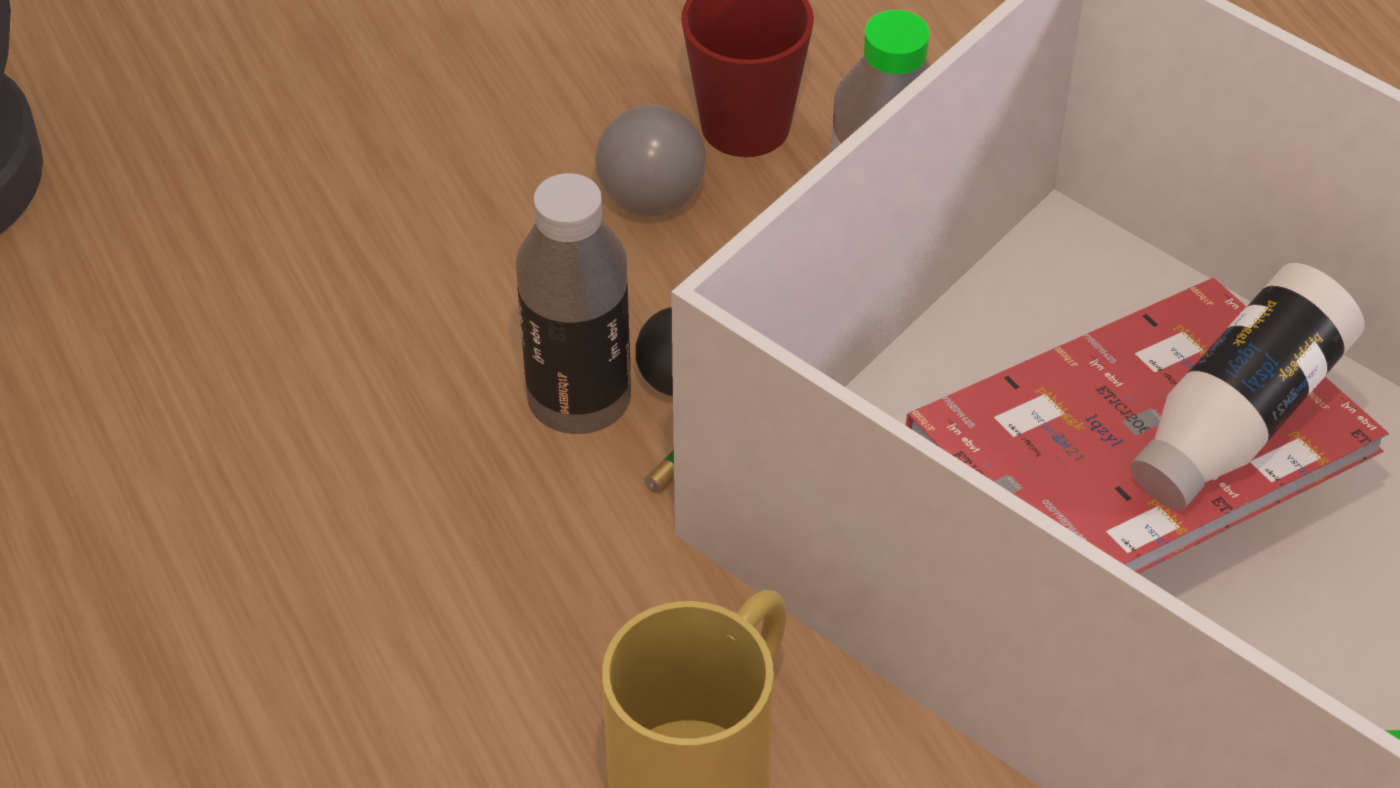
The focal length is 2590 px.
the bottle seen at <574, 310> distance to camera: 3.9 ft
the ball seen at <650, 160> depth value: 4.2 ft
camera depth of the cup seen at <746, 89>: 4.3 ft
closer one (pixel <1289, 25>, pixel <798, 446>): pixel <798, 446>
